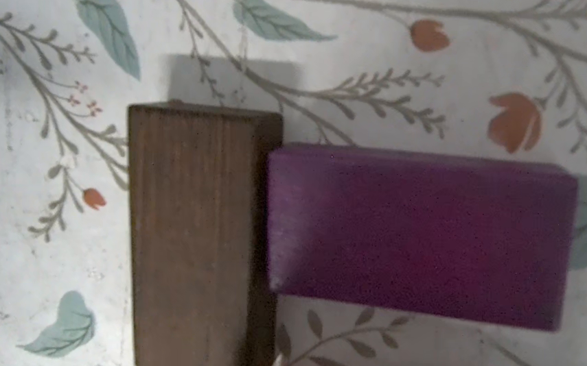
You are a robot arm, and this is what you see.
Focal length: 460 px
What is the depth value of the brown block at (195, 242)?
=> 4.1 inches.
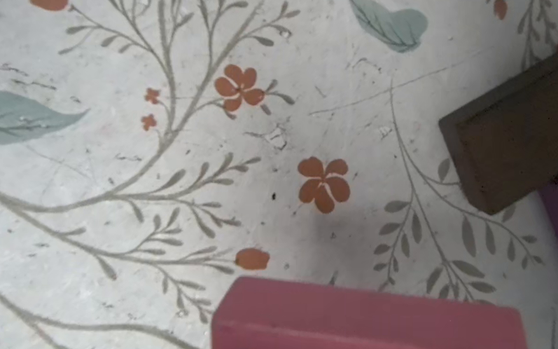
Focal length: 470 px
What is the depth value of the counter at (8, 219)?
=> 5.4 inches.
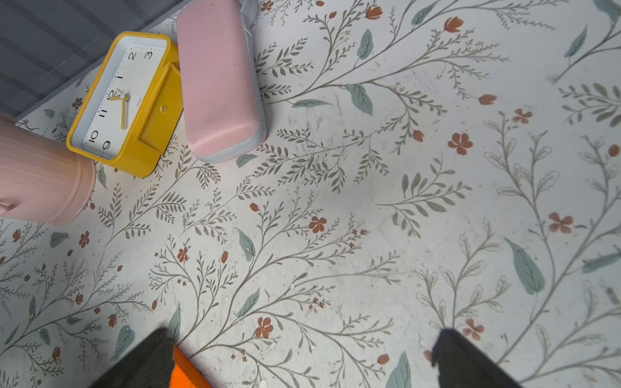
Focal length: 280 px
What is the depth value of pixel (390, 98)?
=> 9.7 inches.
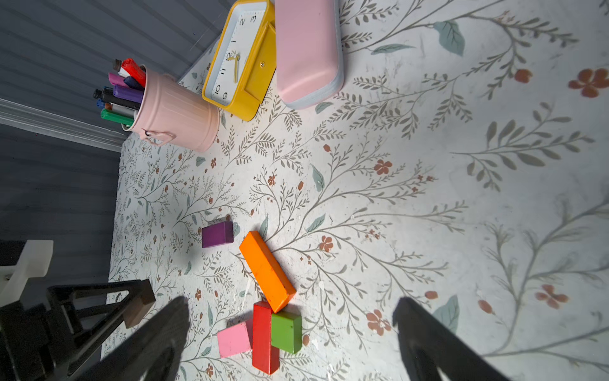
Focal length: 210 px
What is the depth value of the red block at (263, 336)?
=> 9.3 inches.
